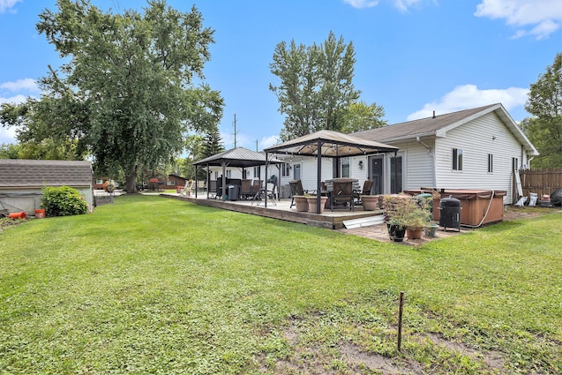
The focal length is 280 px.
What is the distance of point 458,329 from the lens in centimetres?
225

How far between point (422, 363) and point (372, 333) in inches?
15.6

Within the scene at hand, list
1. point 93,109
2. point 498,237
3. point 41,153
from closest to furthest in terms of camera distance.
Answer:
1. point 498,237
2. point 93,109
3. point 41,153

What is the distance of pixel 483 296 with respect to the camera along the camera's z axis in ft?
9.34

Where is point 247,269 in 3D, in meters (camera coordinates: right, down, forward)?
(-0.44, 1.07, 3.60)

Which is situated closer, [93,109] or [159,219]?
[159,219]

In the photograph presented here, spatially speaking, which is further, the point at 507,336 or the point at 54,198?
the point at 54,198

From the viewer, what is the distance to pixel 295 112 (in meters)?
29.3

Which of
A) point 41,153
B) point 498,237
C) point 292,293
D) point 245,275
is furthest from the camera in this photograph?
point 41,153

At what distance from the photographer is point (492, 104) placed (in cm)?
1101

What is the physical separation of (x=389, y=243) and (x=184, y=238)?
12.7ft

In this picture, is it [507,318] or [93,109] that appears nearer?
[507,318]

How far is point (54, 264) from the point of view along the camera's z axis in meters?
3.83

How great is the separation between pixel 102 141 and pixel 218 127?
30.0ft

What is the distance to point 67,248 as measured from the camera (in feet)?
15.5

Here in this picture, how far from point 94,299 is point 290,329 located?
198cm

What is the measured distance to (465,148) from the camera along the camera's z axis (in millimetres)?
10513

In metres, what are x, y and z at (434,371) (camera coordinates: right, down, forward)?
(1.00, 1.20, 1.79)

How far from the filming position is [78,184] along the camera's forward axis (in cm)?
1077

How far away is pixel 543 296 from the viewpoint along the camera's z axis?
9.24ft

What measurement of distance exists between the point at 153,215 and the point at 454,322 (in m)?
8.73

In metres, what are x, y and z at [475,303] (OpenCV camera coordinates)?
(1.88, 1.12, 2.68)

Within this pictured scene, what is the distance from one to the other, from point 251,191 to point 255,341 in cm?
1037
